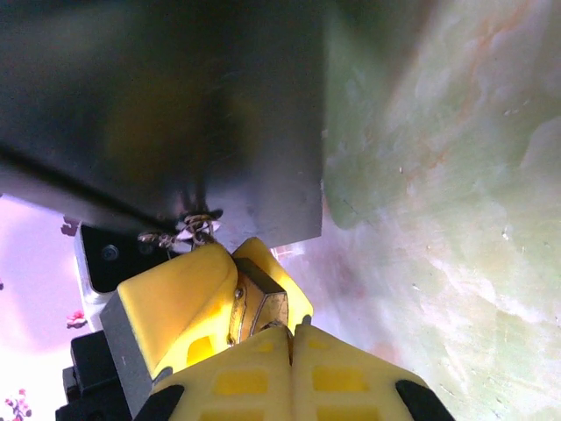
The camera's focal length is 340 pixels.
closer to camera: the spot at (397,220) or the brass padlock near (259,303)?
brass padlock near (259,303)

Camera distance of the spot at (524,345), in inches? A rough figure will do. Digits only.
4

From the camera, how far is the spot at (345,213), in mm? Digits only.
225

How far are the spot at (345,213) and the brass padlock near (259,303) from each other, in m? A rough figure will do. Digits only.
0.14

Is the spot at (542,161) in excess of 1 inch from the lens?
Yep

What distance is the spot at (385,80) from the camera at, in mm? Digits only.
148

